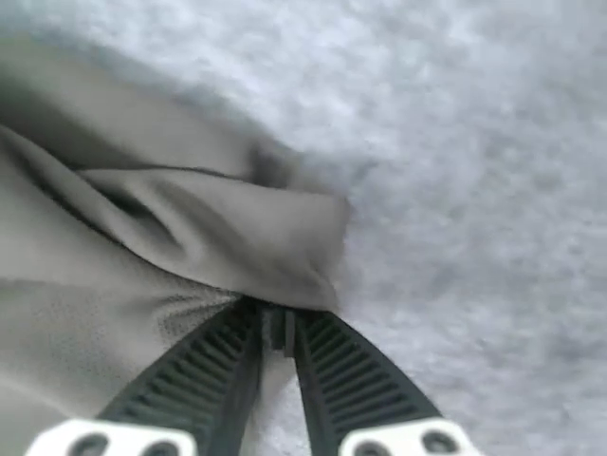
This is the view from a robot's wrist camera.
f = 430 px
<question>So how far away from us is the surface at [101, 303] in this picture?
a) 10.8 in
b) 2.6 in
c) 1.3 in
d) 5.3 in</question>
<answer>d</answer>
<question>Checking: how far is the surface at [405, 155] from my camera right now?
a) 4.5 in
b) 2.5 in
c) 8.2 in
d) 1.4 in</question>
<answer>a</answer>
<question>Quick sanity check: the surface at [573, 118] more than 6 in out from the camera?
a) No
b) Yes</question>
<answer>a</answer>
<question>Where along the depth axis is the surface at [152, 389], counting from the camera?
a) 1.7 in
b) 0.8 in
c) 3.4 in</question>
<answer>c</answer>
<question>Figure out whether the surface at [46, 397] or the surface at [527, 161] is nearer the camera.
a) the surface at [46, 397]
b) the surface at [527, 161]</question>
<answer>b</answer>
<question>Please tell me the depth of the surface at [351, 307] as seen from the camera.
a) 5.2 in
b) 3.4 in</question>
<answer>a</answer>
